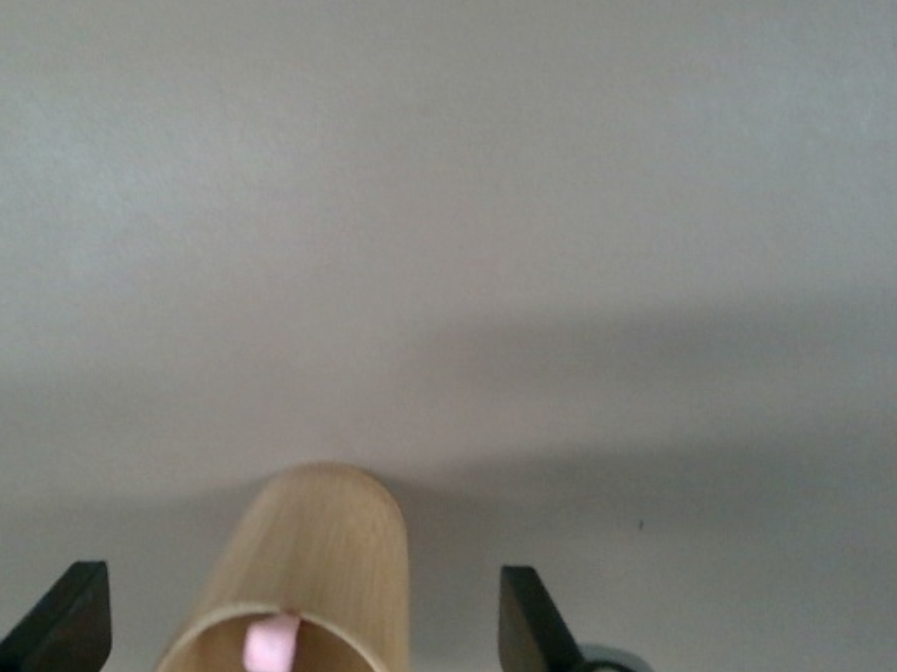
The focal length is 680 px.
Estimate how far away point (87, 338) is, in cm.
31.6
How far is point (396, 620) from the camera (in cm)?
22.0
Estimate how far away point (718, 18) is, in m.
0.277
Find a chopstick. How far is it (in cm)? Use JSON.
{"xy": [271, 646], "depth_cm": 19.2}
